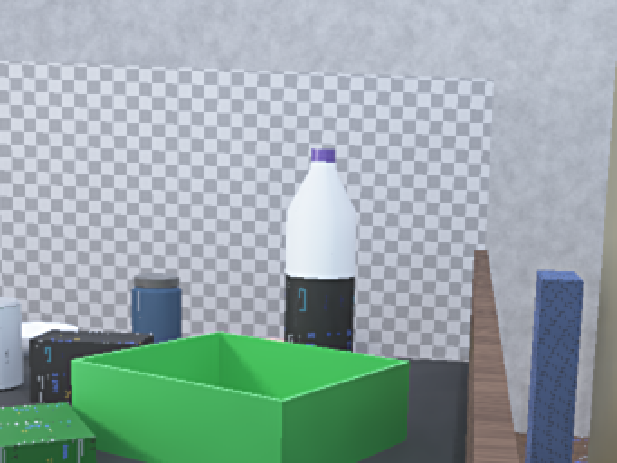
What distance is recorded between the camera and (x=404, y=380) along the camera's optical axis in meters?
1.028

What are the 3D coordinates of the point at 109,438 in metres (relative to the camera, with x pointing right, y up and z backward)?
(-0.198, -0.208, -0.985)

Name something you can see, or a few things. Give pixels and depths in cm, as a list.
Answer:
- bin (243, 422): 88.2 cm
- bottle (321, 259): 119.4 cm

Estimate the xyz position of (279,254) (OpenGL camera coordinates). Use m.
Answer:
(-0.051, -0.041, -1.764)

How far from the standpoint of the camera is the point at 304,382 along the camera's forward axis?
1114 mm

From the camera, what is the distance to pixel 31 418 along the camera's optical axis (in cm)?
95.0

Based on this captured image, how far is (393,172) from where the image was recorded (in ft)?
5.643

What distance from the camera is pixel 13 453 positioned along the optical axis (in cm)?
86.6

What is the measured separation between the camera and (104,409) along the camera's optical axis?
98.7cm

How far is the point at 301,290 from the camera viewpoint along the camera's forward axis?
120.4 centimetres

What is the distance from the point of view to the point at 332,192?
1205 mm

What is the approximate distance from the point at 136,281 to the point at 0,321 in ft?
0.803
